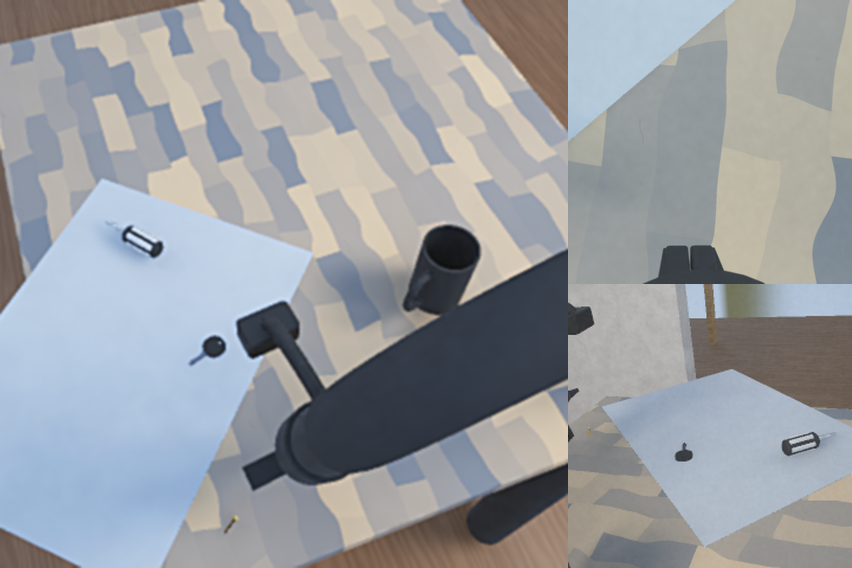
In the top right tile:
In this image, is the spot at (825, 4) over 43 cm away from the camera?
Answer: nope
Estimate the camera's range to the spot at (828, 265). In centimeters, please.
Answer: 20.8 cm
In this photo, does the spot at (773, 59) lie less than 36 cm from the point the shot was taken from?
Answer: yep
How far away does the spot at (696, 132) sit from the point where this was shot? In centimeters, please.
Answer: 19.8 cm
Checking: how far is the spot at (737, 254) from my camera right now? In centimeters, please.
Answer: 20.2 cm
